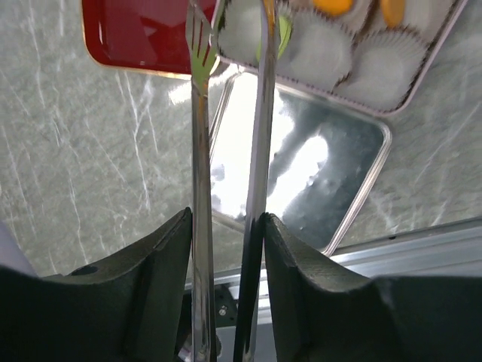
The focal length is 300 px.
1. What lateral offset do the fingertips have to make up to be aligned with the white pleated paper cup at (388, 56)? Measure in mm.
139 mm right
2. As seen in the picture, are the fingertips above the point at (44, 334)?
yes
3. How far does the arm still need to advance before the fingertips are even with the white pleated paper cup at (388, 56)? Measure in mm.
177 mm
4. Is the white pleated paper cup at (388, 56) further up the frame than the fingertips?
yes
